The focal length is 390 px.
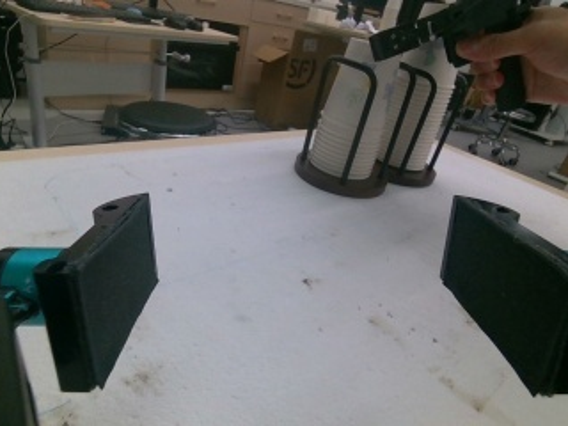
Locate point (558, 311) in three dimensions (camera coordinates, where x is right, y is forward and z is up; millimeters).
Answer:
(47, 69, -17)

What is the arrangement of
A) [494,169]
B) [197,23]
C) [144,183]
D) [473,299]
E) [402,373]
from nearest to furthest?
[473,299], [402,373], [144,183], [494,169], [197,23]

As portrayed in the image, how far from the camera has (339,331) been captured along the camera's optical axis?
23.4 centimetres

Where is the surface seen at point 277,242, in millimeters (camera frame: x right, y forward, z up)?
(-5, 306, -23)

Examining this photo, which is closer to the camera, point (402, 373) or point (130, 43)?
point (402, 373)

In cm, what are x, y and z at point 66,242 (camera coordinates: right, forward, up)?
(-14.6, 25.1, -2.0)

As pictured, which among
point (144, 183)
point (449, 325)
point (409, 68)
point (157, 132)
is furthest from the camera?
point (157, 132)

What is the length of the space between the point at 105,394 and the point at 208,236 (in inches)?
5.62

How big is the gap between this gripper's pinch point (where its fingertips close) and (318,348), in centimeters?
12.6

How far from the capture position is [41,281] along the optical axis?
64mm

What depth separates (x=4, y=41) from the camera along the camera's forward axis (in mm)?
1938

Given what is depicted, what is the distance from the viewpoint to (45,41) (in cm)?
179.4

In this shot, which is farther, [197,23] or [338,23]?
[338,23]

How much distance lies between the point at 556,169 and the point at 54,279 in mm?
4085

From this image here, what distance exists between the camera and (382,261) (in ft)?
1.027

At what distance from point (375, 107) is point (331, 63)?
0.209 feet

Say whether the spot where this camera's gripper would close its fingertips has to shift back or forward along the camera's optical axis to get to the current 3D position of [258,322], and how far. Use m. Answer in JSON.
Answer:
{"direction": "forward", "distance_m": 0.112}

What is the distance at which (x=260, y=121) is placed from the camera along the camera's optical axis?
2.975m

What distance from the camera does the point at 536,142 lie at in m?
4.146

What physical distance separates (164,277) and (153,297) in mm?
19

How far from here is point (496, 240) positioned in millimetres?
86

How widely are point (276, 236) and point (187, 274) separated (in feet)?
0.289

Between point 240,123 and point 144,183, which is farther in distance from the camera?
point 240,123

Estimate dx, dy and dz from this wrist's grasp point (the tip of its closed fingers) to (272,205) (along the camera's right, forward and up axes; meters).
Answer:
(-0.015, 0.246, 0.015)

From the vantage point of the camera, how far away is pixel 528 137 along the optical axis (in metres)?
4.213

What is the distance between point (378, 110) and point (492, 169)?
0.336 meters

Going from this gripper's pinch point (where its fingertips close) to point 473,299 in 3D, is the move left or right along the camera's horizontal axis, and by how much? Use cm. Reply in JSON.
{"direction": "right", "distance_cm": 4.2}
